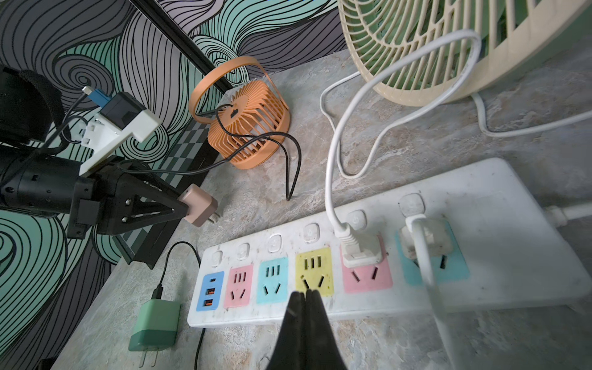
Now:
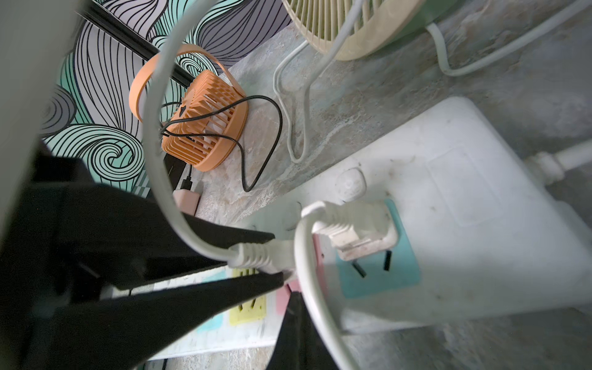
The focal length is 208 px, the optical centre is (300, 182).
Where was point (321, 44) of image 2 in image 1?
[386, 89]
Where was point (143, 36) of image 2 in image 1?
[186, 32]
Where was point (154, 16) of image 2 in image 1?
[204, 18]
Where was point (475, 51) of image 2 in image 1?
[508, 120]
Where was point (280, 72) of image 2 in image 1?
[325, 95]
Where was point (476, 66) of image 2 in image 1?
[511, 134]
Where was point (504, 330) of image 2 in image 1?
[523, 320]
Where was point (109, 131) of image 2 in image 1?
hidden
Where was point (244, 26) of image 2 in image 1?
[288, 44]
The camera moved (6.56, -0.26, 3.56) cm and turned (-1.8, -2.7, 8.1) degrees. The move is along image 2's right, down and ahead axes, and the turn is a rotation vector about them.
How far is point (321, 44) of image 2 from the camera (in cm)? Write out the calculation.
In image 1: (386, 89)
Lens distortion: small, but non-square pixels can throw off triangulation
Depth ≈ 18.2 cm
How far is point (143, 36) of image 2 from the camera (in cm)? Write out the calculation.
In image 1: (186, 32)
Lens distortion: small, but non-square pixels can throw off triangulation
Depth ≈ 51.9 cm
